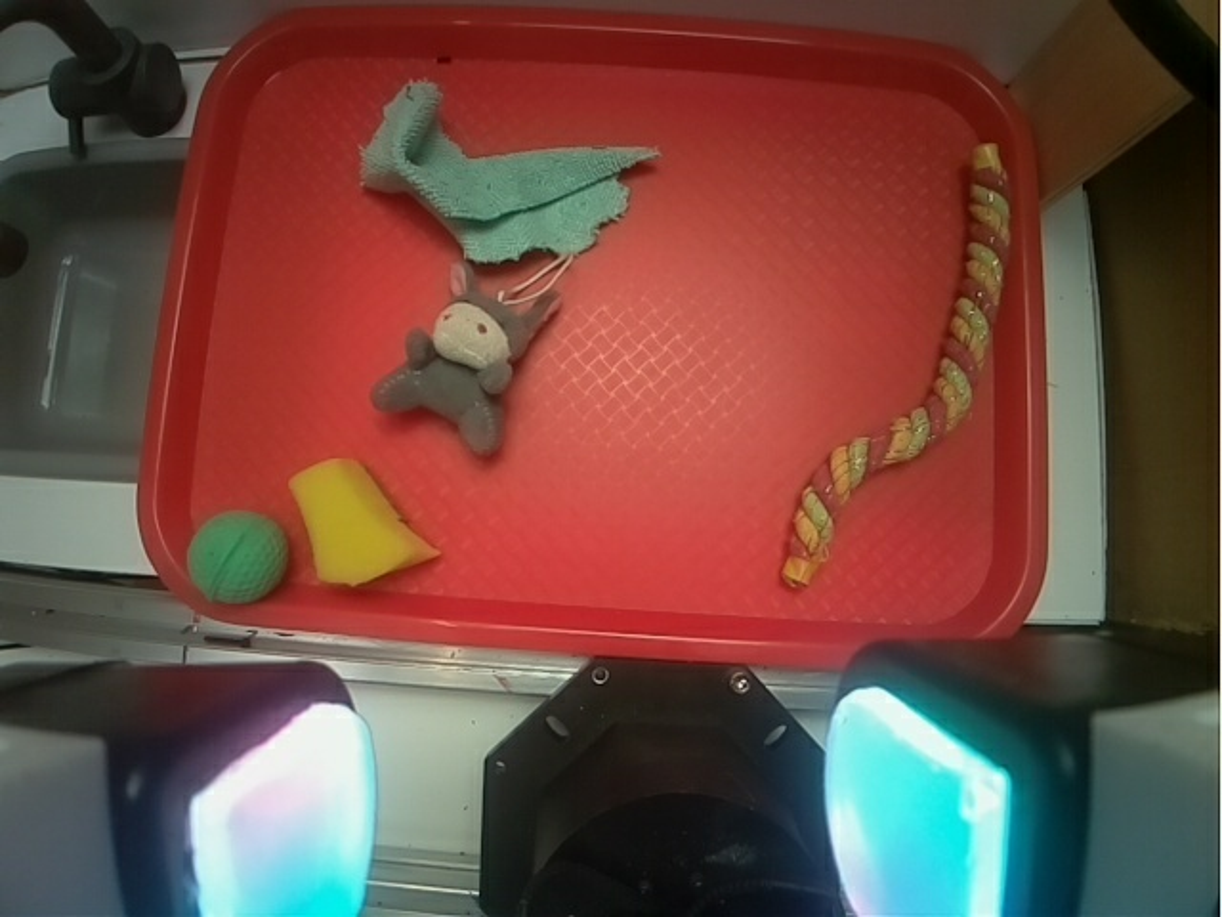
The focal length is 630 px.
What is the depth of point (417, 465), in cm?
29.1
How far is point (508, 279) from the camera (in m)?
0.298
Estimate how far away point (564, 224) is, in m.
0.298
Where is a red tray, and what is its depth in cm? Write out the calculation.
Location: (611, 602)
Endpoints: (165, 305), (1041, 363)
Size in the image = sqrt((1041 - 165)^2 + (363 - 305)^2) = 878 px
Actual size: about 40.7 cm
Depth = focal length * actual size / size in the image = 630 * 40.7 / 878 = 29.2 cm
